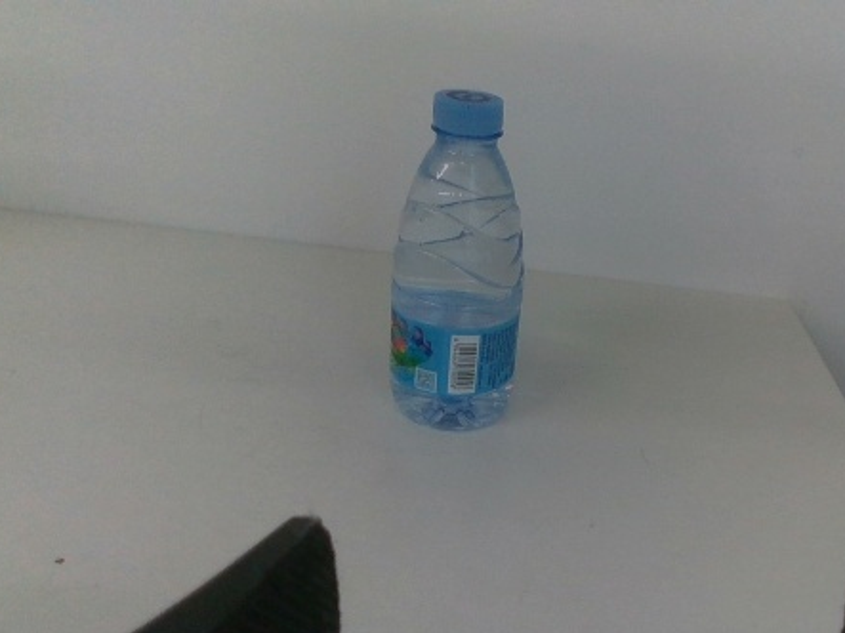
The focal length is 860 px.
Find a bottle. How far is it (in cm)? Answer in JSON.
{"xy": [458, 256], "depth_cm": 41.5}
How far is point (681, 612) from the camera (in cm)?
35.3
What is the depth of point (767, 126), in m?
0.605
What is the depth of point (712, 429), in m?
0.489
